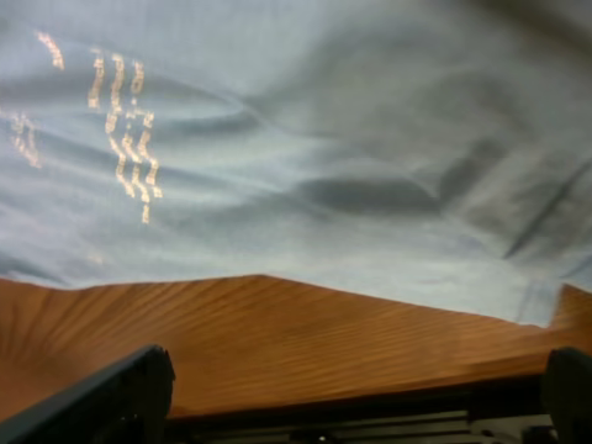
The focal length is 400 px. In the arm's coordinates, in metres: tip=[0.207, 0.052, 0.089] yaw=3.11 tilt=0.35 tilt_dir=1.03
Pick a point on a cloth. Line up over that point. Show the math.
Cloth: at (426, 153)
Where the gripper would land: (400, 152)
Error right in the picture ≈ 0.011 m
Error up in the picture ≈ 0.000 m
Picture right, in the arm's axes = (cos(yaw), sin(yaw)) = (cos(3.11), sin(3.11)) = (-1.000, 0.032)
Picture up, in the arm's axes = (-sin(yaw), cos(yaw)) = (-0.032, -1.000)
Move = error right × picture right + error up × picture up = 0.011 × (-1.000, 0.032) + 0.000 × (-0.032, -1.000) = (-0.011, 0.000) m
New position = tip + move = (0.207, 0.052) + (-0.011, 0.000) = (0.196, 0.052) m
Length of the move = √((-0.011)² + 0.000²) = 0.011 m
Lined up to begin with (within 0.02 m)? 0.011 < 0.02, so yes
